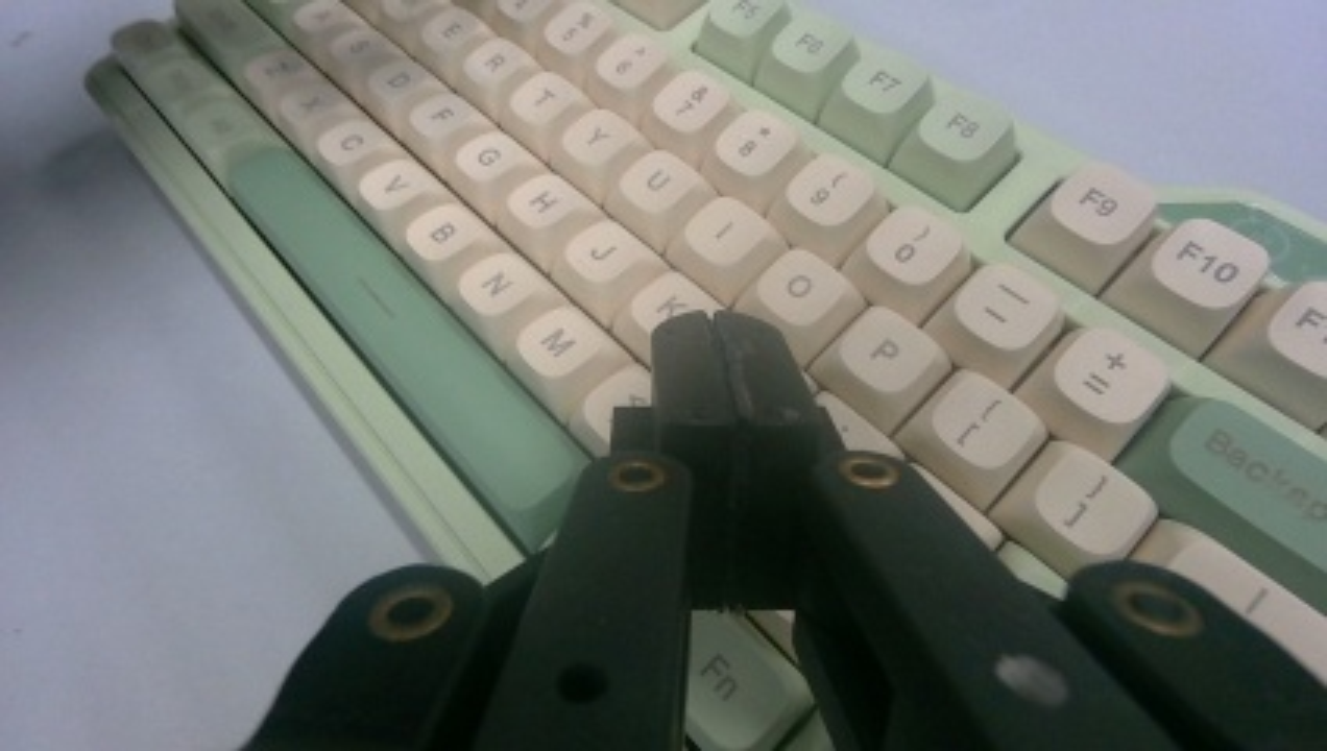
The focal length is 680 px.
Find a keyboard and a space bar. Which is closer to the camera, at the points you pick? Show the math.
Keyboard: at (477, 179), depth ≈ 14.4 cm
Space bar: at (514, 455), depth ≈ 11.7 cm
Depths: 11.7 < 14.4
Answer: space bar
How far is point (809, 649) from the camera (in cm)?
7.5
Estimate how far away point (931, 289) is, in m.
0.119
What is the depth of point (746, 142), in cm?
13.7
